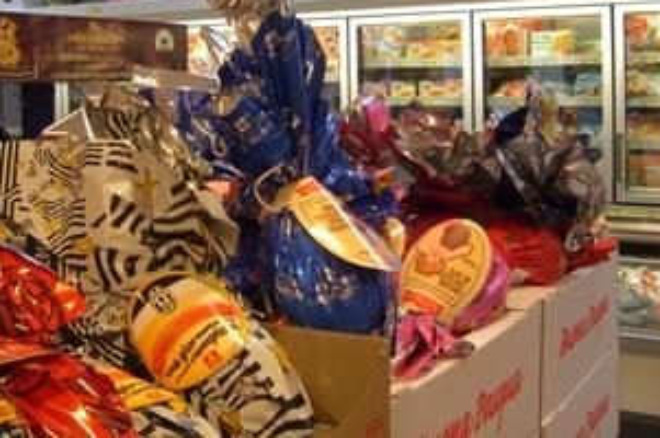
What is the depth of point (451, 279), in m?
1.440
